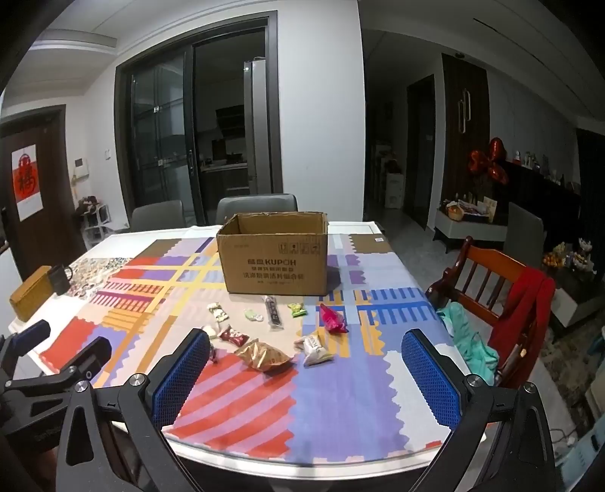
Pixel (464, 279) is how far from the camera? It's about 1.77 meters away.
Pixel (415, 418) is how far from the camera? It's about 0.25 meters away.
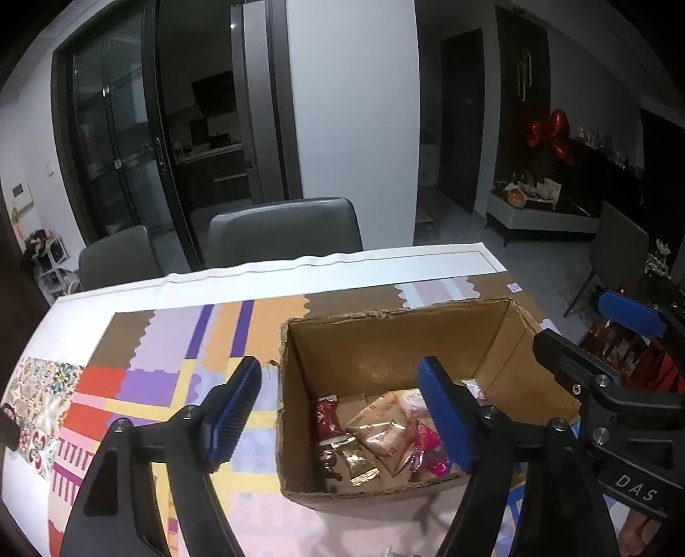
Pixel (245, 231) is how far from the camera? It's about 0.59 meters away.
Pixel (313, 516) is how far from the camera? It's about 0.20 meters away.
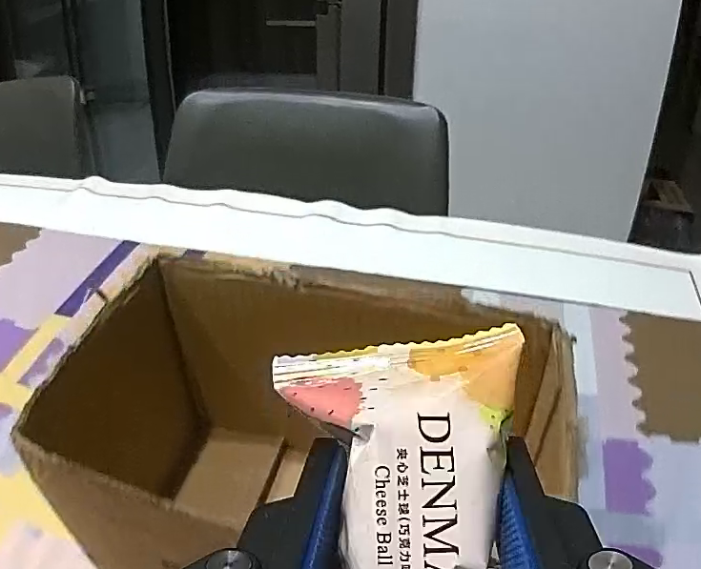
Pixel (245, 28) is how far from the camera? It's about 3.28 meters away.
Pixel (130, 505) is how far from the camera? It's about 0.21 meters away.
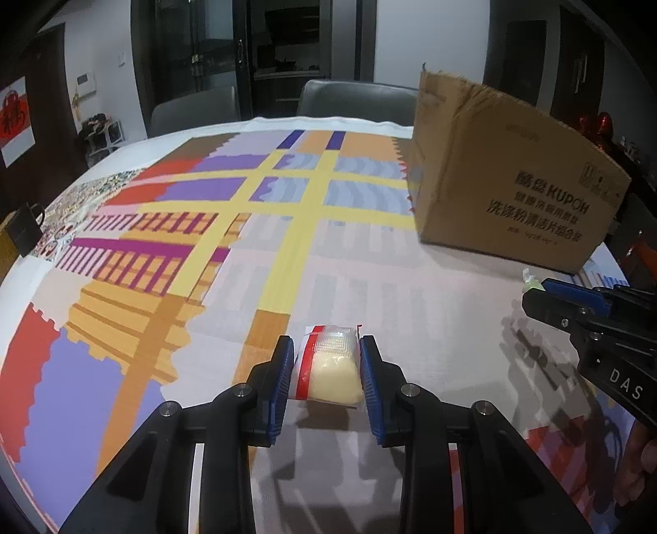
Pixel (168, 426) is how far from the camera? It's about 0.05 meters away.
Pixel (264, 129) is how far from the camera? It's about 0.50 meters away.
